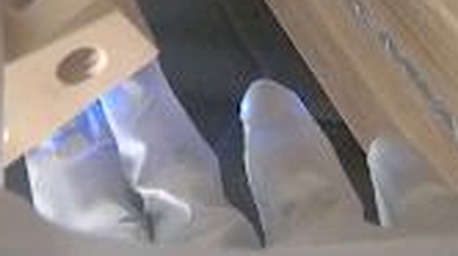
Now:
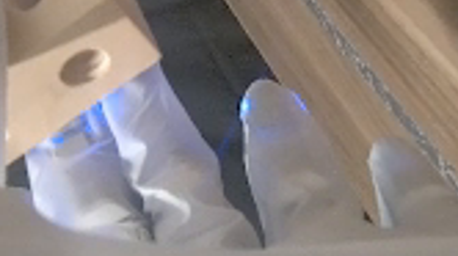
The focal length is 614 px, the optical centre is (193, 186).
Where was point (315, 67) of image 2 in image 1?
[332, 30]
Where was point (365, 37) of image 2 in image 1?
[383, 2]
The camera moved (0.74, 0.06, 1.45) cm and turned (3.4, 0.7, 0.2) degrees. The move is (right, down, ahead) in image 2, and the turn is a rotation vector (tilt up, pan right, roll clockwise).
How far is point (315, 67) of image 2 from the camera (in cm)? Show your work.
Same point in image 1: (332, 30)
Lens distortion: small, but non-square pixels can throw off triangulation
Depth ≈ 46.0 cm
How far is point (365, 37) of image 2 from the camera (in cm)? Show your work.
Same point in image 1: (383, 2)
Lens distortion: small, but non-square pixels can throw off triangulation
Depth ≈ 31.5 cm
